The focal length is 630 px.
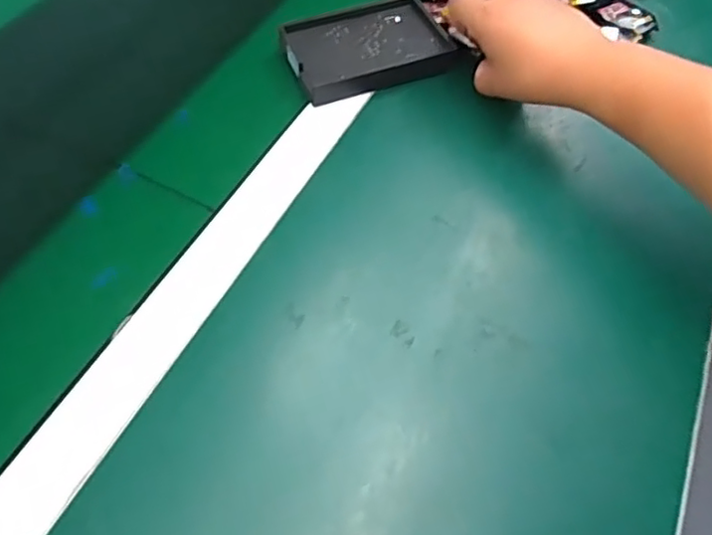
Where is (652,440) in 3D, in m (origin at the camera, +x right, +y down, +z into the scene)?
(0.178, 0.100, 0.399)

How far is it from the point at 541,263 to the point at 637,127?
113 millimetres

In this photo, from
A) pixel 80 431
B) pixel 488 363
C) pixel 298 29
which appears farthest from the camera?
pixel 298 29

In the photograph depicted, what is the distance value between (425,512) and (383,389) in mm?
71

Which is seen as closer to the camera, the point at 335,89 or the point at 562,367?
the point at 562,367

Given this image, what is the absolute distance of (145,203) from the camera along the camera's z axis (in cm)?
46.9

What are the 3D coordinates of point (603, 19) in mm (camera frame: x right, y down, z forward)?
(236, -237, 571)

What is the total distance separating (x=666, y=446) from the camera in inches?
15.61

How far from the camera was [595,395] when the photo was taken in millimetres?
410

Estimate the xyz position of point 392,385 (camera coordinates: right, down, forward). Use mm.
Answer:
(23, 70, 405)

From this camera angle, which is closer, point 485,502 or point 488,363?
point 485,502

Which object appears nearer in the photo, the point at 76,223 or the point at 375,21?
the point at 76,223

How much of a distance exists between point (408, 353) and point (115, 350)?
23.9cm

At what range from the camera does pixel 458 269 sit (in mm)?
444

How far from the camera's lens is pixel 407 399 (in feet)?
1.32

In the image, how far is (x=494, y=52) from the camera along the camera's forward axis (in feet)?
1.54

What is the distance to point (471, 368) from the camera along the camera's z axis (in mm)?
409

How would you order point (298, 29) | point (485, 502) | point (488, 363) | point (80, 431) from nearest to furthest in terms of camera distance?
point (485, 502), point (488, 363), point (80, 431), point (298, 29)

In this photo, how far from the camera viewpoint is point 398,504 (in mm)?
371

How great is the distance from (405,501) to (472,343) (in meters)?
0.10

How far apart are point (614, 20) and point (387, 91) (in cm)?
23.8

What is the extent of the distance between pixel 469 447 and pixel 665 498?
112mm

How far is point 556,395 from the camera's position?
0.41 metres
